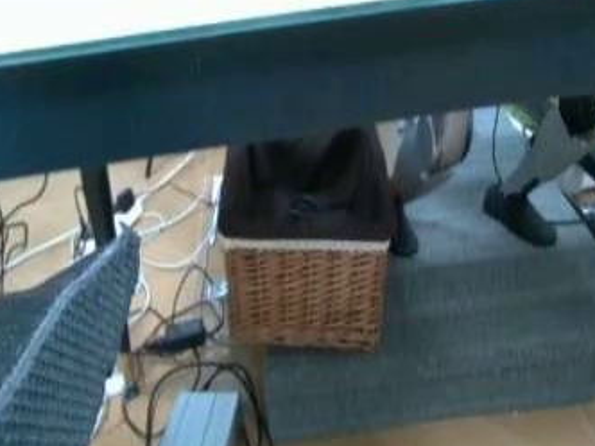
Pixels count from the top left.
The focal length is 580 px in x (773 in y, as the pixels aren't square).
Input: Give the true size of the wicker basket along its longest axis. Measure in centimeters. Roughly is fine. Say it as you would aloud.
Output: Twenty-nine centimetres
